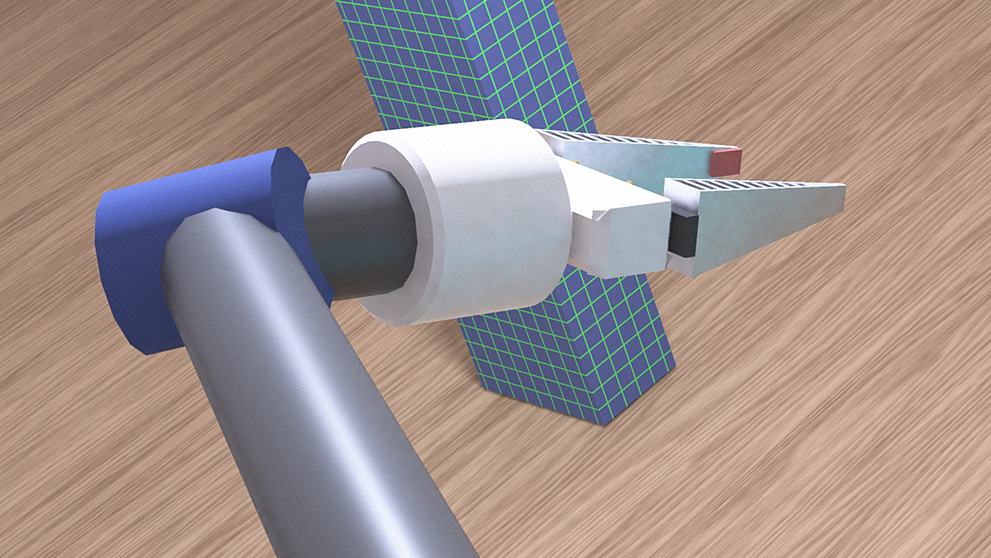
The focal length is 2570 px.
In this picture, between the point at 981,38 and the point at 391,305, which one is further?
the point at 981,38

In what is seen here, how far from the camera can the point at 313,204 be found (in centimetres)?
90.6

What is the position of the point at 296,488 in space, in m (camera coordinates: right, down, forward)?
(-0.052, 0.055, 0.674)

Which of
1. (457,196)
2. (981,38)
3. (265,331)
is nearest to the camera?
(265,331)

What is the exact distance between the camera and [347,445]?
0.680 m

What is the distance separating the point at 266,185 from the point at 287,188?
0.017 meters

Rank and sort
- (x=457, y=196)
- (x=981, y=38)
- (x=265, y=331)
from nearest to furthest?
(x=265, y=331) < (x=457, y=196) < (x=981, y=38)

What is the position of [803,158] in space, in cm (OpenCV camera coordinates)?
(34.2, -13.4, 285.9)

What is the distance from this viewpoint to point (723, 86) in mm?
3078

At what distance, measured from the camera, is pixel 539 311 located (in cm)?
248.3

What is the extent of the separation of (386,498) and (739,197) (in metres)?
0.368

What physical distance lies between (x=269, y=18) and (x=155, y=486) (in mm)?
1197

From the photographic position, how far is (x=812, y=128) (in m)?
2.913

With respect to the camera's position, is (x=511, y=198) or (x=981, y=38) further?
(x=981, y=38)

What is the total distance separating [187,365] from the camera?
9.528ft

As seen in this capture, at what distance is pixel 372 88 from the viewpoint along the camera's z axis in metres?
2.475

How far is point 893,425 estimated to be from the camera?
2367 mm

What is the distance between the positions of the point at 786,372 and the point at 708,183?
1.533 meters

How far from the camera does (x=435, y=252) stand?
3.020 feet

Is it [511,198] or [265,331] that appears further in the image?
[511,198]

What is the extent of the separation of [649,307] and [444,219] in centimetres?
161.9

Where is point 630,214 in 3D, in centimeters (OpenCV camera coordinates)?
(5.0, -2.4, 95.2)

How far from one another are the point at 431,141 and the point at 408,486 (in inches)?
11.71
